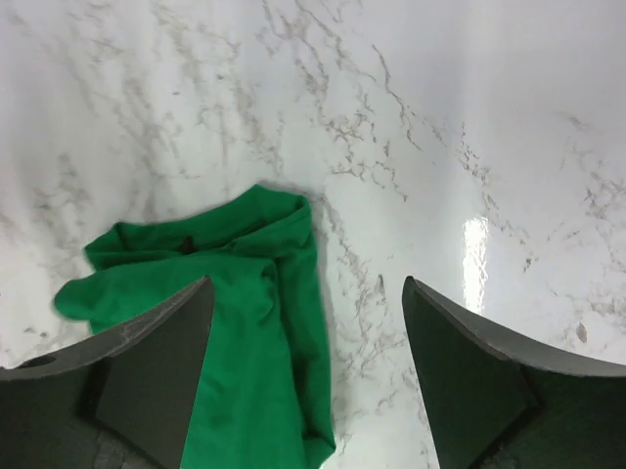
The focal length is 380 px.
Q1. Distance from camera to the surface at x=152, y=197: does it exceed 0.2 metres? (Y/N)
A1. Y.

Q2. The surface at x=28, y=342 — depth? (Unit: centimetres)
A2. Approximately 38.8 centimetres.

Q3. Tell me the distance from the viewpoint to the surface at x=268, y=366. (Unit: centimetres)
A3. The camera is 26.4 centimetres from the surface at x=268, y=366.

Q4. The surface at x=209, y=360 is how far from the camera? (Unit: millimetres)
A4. Its depth is about 263 millimetres.

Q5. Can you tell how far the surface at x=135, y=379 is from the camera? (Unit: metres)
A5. Close to 0.083 metres.

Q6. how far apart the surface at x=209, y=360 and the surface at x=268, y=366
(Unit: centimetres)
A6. Looks like 4.1 centimetres.

